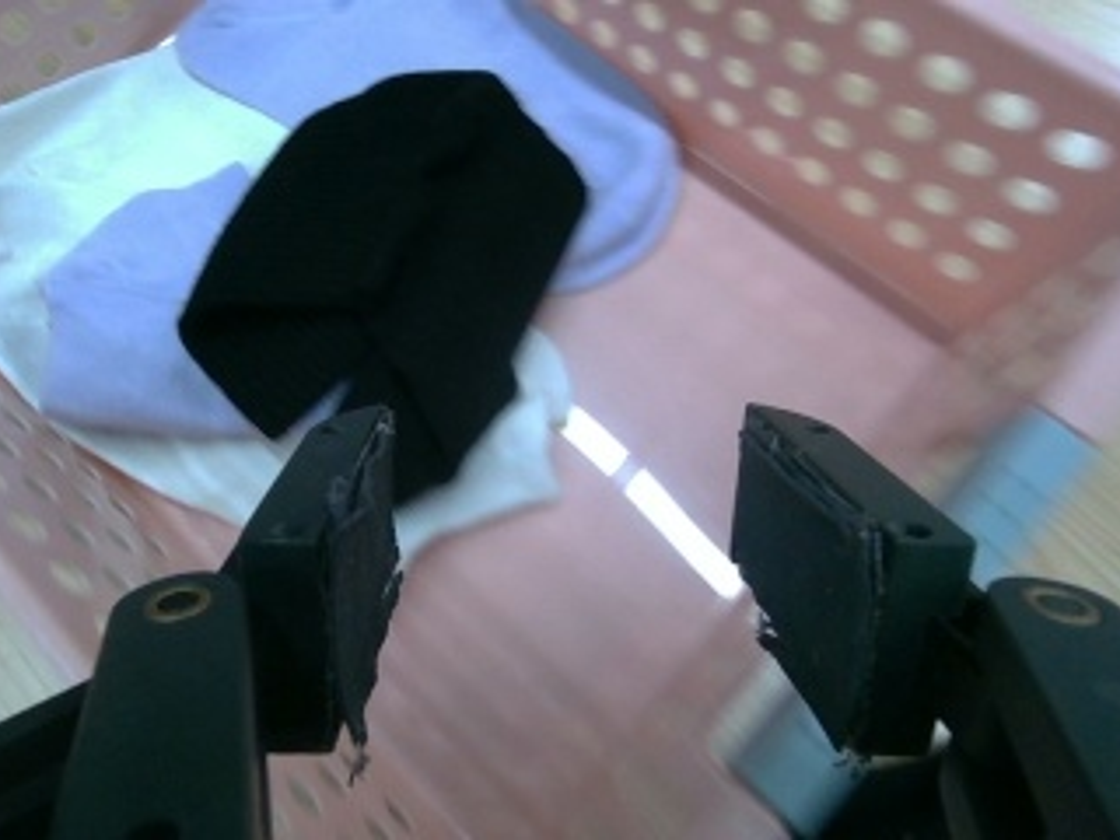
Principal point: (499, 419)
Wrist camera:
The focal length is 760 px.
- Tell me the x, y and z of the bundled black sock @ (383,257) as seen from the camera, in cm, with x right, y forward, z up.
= -3.1, 20.3, 4.3
